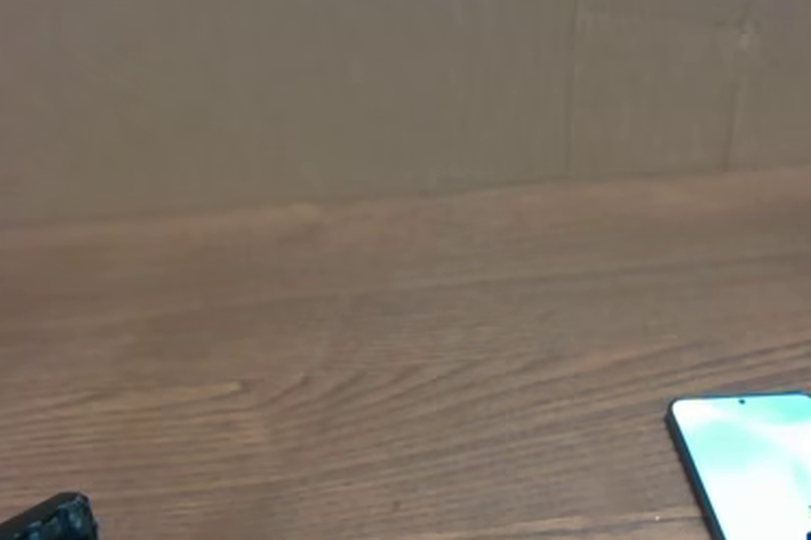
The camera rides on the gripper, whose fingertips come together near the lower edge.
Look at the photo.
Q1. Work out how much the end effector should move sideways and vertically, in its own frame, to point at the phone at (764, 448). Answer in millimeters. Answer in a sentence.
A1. In gripper coordinates, pointing the fingers straight at the phone at (764, 448) calls for a shift of 151mm to the right and 136mm down.

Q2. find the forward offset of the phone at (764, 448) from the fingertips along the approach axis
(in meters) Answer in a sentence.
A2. For the fingertips to be even with the phone at (764, 448), the arm must advance 0.185m.

